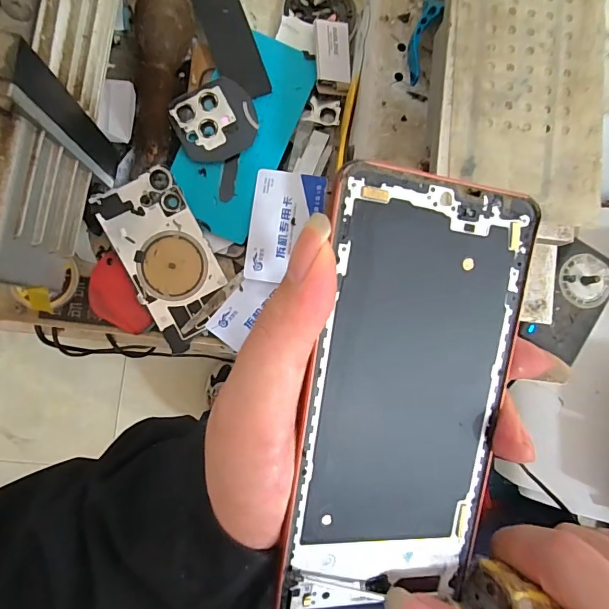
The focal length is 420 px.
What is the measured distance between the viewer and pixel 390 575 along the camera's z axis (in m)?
0.153

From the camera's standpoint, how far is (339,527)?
0.472ft

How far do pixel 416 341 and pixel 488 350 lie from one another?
0.029 m

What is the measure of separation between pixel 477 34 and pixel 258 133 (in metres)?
0.162

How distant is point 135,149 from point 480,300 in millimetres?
281

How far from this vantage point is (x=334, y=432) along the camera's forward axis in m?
0.140

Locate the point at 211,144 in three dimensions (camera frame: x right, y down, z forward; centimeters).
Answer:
(-7.1, -12.1, 31.8)

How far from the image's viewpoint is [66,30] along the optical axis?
0.229 m

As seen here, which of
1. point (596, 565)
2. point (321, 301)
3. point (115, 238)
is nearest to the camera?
point (321, 301)

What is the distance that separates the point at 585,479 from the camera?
794 mm

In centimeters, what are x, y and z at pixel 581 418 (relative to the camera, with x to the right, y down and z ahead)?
(53.0, 22.0, 80.0)

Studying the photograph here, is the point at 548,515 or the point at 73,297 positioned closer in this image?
the point at 73,297

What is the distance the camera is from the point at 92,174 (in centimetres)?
26.9

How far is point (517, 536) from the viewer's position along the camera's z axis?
0.568 ft

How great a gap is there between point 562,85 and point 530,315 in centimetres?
12.9

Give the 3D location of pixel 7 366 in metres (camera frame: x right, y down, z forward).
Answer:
(-0.946, 0.200, 1.309)

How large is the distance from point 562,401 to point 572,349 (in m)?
0.603

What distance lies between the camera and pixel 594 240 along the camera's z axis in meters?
0.818

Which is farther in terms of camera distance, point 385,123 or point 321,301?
point 385,123

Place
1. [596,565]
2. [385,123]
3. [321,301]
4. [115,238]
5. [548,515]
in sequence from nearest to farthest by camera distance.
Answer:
[321,301] < [596,565] < [385,123] < [115,238] < [548,515]

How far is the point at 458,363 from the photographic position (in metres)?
0.151

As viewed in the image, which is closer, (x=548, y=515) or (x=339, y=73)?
(x=339, y=73)

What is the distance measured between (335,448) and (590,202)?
0.604 feet
